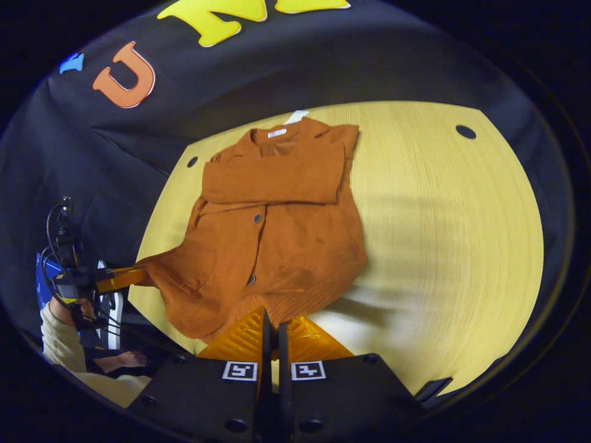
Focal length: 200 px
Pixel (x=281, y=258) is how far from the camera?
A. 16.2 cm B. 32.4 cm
B.
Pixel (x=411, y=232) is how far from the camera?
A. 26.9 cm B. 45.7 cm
A.
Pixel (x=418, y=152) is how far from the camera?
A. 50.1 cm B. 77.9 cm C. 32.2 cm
C.
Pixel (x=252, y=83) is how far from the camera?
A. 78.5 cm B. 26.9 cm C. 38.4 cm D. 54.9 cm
C.
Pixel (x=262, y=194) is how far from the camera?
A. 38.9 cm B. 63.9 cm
A.
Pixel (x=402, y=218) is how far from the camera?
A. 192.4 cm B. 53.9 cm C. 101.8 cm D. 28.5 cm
D.
